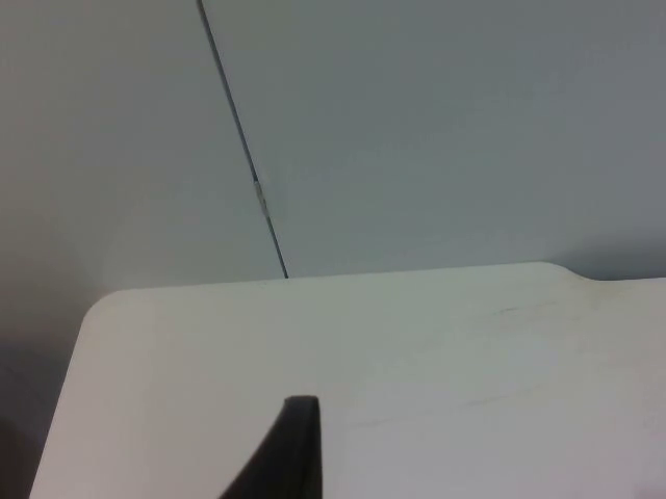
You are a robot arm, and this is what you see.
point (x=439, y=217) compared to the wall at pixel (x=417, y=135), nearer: The wall at pixel (x=417, y=135)
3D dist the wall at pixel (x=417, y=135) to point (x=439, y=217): 10.6 cm
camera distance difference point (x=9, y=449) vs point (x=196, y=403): 35.3 cm
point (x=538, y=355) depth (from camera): 58.6 cm
